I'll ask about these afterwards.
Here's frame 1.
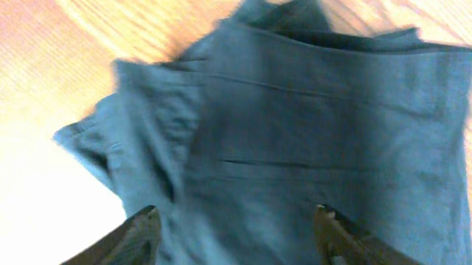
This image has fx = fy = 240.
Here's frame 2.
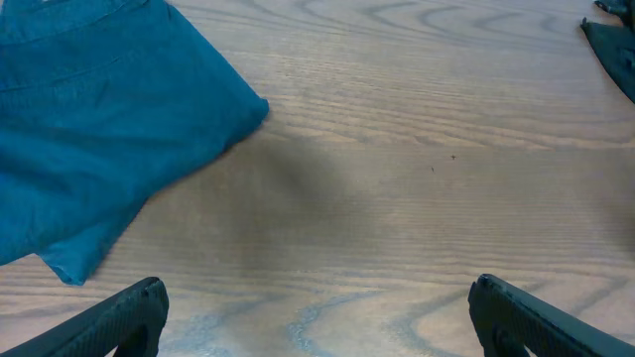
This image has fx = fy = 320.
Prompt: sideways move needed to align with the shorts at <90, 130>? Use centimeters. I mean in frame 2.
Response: Left 21.5 cm.

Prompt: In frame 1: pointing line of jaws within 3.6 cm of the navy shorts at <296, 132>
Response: No.

